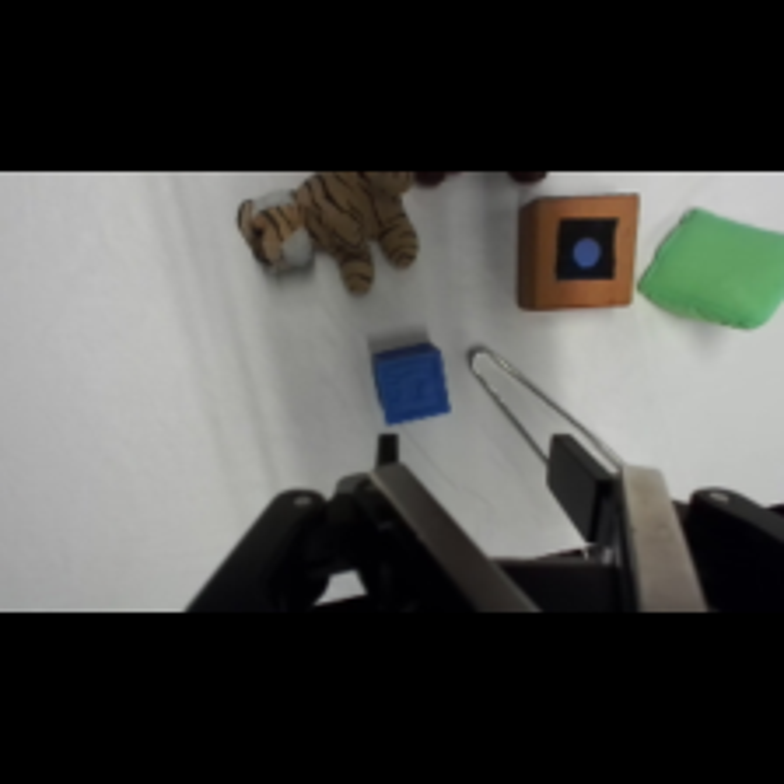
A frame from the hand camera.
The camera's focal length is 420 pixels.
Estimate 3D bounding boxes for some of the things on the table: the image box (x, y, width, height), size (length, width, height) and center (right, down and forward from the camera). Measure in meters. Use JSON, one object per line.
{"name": "tiger plush toy", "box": [238, 172, 182, 122], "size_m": [0.128, 0.085, 0.066], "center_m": [-0.045, -0.122, 0.342]}
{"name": "brown wooden box", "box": [518, 196, 122, 116], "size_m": [0.094, 0.089, 0.040], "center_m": [0.156, -0.117, 0.370]}

